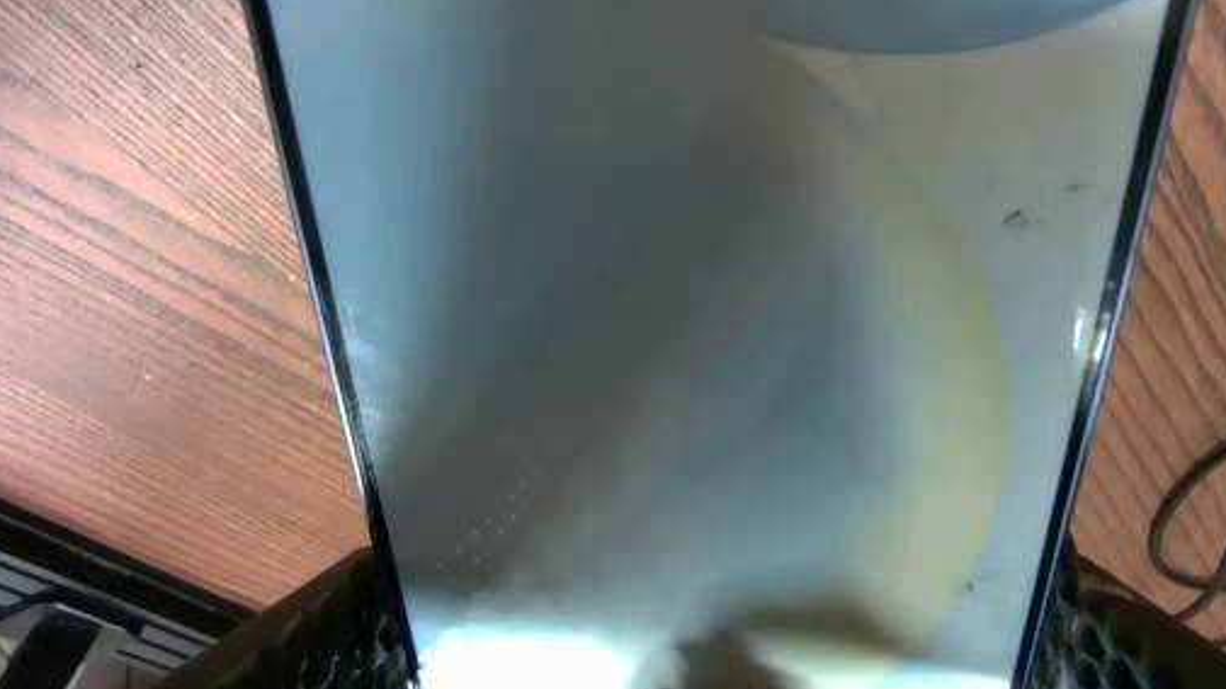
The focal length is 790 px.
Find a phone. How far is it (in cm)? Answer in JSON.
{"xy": [719, 124], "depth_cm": 6.6}
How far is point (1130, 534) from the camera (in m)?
0.368
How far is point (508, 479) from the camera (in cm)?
8.1
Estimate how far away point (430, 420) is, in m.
0.078
